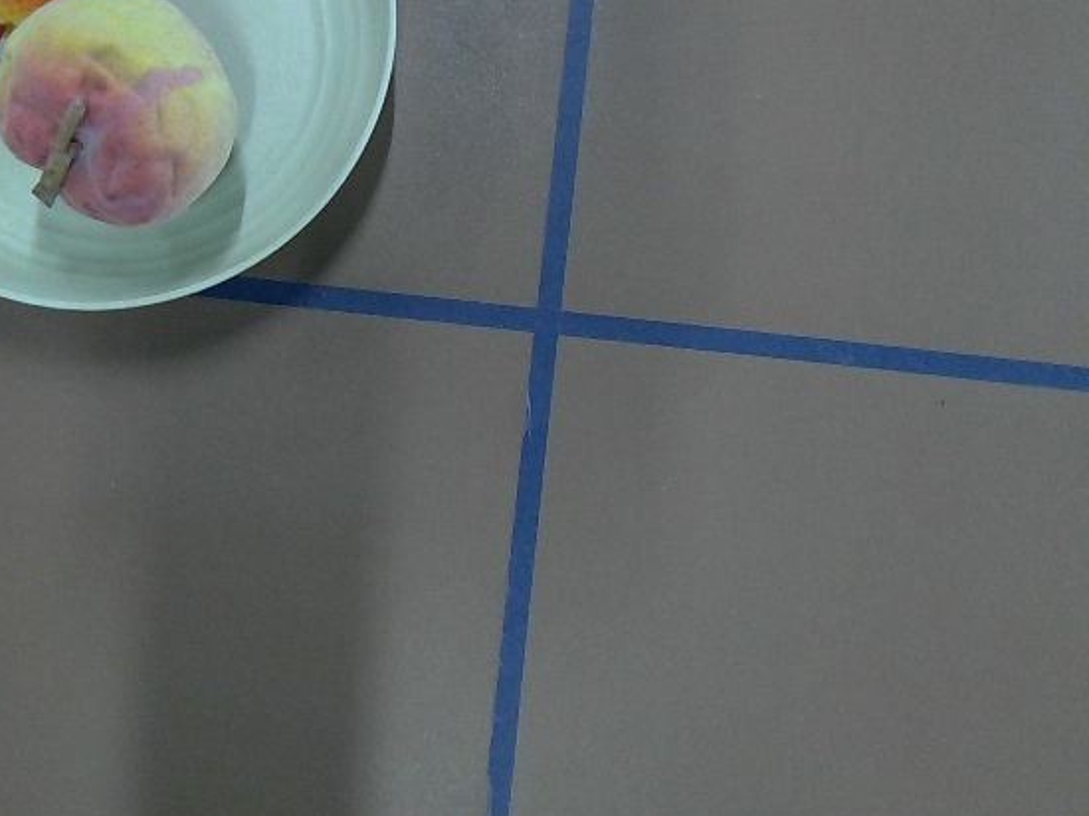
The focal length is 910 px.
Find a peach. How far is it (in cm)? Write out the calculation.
Location: (113, 48)
Edge pixels: (71, 148), (193, 26)
Size in the image = sqrt((193 - 71)**2 + (148 - 26)**2) = 173 px
Physical size ~ 6.2 cm
Distance from the camera = focal length * physical size / size in the image = 910 * 6.2 / 173 = 32.6 cm
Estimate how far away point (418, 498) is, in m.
0.379
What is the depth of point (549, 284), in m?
0.388
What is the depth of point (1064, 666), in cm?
38.1
